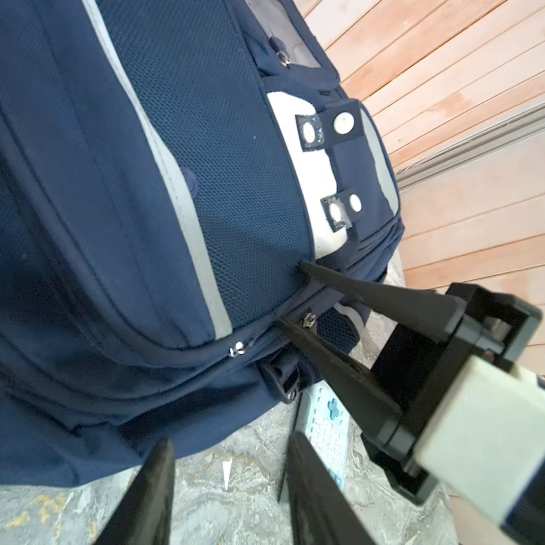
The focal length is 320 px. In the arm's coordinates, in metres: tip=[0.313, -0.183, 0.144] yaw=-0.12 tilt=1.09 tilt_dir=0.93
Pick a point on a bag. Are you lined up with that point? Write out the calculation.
Bag: pixel (77, 161)
Going straight down, the gripper lands at: (118, 443)
Gap right in the picture ≈ -0.051 m
Gap up in the picture ≈ 0.086 m
Picture right, in the arm's axes = (cos(yaw), sin(yaw)) = (cos(-0.12), sin(-0.12)) = (0.993, -0.120)
Picture up, in the arm's axes = (-sin(yaw), cos(yaw)) = (0.120, 0.993)
Move = gap right × picture right + gap up × picture up = -0.051 × (0.993, -0.120) + 0.086 × (0.120, 0.993) = (-0.040, 0.092) m
Target = tip + move = (0.313, -0.183) + (-0.040, 0.092) = (0.273, -0.091) m
Length of the move = √((-0.040)² + 0.092²) = 0.100 m
Lined up (within 0.02 m)? 0.100 ≥ 0.02, so no
